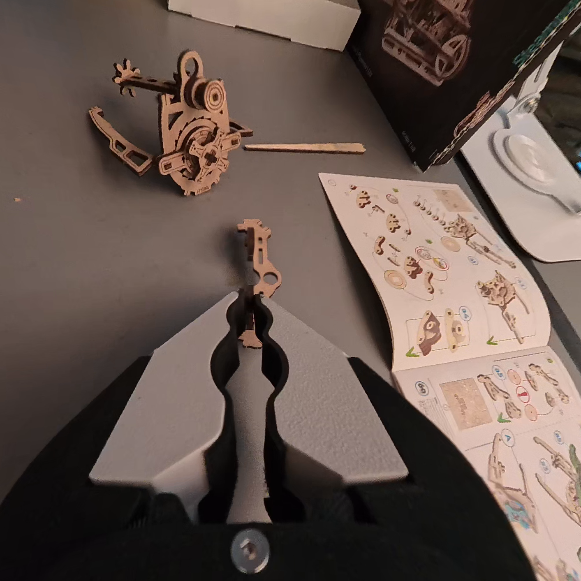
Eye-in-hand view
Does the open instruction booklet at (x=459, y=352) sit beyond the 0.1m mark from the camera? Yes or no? Yes.
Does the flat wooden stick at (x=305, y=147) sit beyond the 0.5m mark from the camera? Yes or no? No.
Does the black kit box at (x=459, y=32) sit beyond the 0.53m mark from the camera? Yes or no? No.
